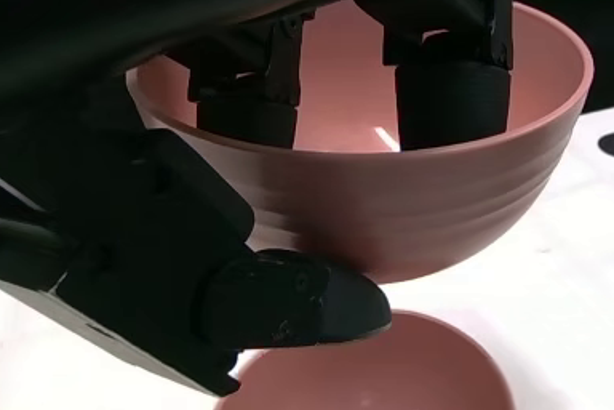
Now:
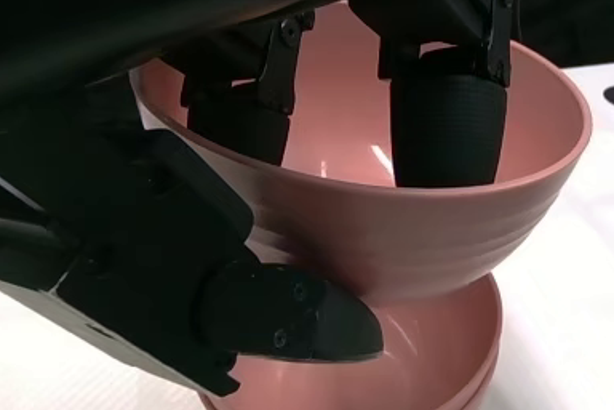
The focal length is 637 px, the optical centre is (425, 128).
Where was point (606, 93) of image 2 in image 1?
[601, 143]
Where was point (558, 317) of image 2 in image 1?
[575, 397]
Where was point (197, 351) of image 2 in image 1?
on the gripper
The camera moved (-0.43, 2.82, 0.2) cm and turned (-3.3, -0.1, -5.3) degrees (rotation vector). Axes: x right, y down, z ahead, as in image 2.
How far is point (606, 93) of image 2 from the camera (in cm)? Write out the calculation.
Match in image 1: (601, 143)
Lens distortion: small
Without the rotation = (601, 143) rotated by (3.3, 0.1, 5.3) degrees = (602, 123)
Shift in y = 123 - 93 = 30 px
Pixels from centre = 123 - 128 = -5 px
Depth = (focal length * move down - pixels from centre * move ahead) / shift = (637 * 2.82 - (-5) * 0.2) / 30 = (1796.34 - (-1)) / 30 = 1797.34 / 30 = 59.9 cm
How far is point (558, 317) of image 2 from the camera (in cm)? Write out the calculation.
Match in image 1: (575, 397)
Lens distortion: small
Without the rotation = (575, 397) rotated by (3.3, 0.1, 5.3) degrees = (549, 367)
Shift in y = 367 - 317 = 50 px
Pixels from centre = 367 - 128 = 239 px
Depth = (focal length * move down - pixels from centre * move ahead) / shift = (637 * 2.82 - 239 * 0.2) / 50 = (1796.34 - 47.8) / 50 = 1748.54 / 50 = 35.0 cm
